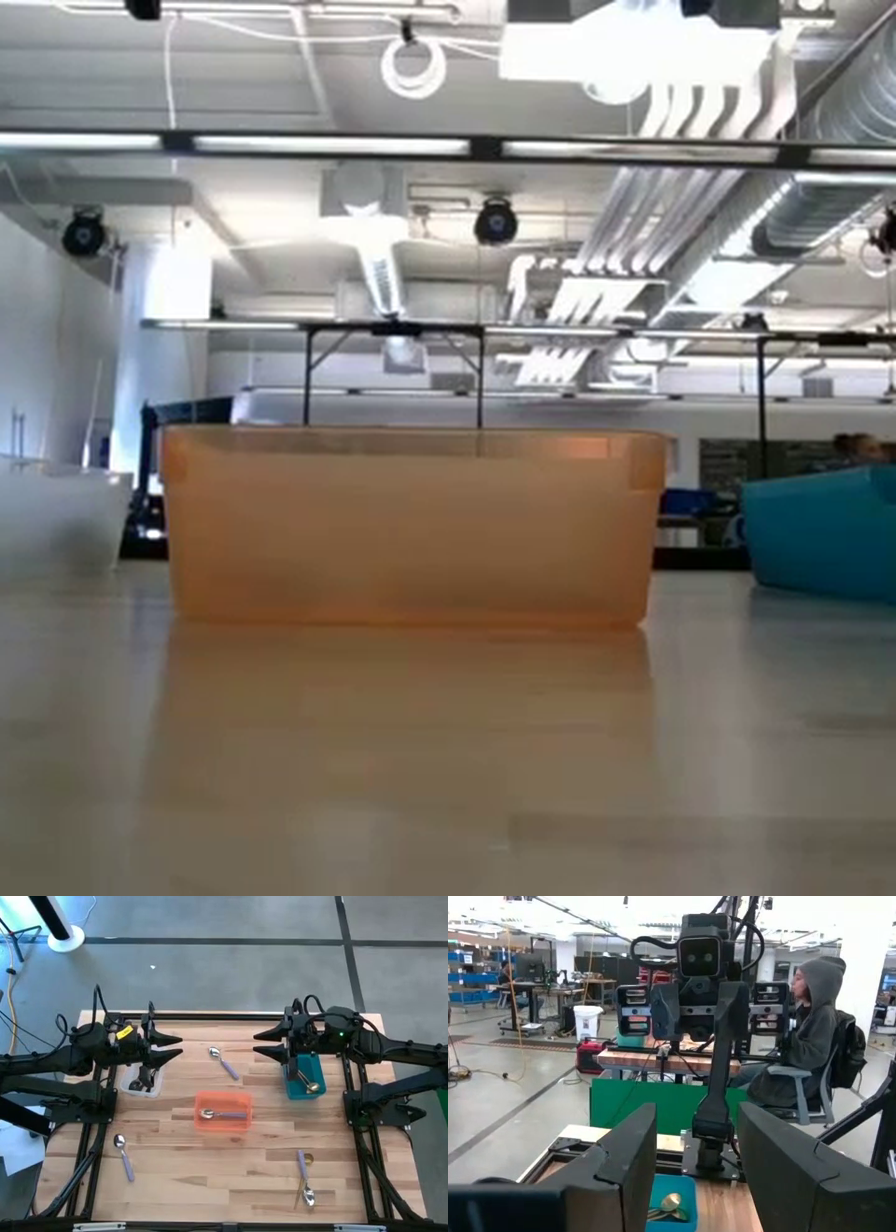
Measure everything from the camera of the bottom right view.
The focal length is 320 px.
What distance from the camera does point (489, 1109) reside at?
10.222 ft

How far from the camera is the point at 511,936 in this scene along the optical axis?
17.620 ft

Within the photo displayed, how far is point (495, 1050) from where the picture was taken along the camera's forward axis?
505.5 cm

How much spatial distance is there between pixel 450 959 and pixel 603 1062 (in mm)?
4997

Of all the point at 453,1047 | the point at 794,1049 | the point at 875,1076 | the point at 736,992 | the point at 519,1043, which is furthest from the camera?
the point at 519,1043

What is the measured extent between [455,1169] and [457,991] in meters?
4.51

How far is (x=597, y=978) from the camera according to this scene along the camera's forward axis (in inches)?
217.74

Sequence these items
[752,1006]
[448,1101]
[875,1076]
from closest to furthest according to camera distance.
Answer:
[752,1006]
[448,1101]
[875,1076]

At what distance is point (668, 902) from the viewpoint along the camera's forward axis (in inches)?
197.95

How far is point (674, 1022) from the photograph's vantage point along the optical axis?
0.31 metres

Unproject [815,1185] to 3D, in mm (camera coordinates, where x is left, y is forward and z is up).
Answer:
(-27, 61, -23)

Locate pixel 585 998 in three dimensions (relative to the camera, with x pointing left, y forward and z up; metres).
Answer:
(1.489, 5.550, 1.127)

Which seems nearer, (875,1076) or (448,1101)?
(448,1101)

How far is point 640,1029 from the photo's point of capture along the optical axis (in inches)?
15.02

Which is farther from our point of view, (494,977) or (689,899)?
(494,977)

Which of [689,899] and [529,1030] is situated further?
[529,1030]

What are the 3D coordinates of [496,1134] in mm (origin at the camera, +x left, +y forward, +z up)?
(1455, 2663, -584)

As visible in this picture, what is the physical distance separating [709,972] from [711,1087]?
0.38 metres

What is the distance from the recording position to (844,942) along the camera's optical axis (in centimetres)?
474.5

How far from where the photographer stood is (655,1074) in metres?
1.86

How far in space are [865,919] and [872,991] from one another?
103.1 centimetres

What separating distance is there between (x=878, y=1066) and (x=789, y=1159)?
520.2cm

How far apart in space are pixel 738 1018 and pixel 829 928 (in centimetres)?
535.5
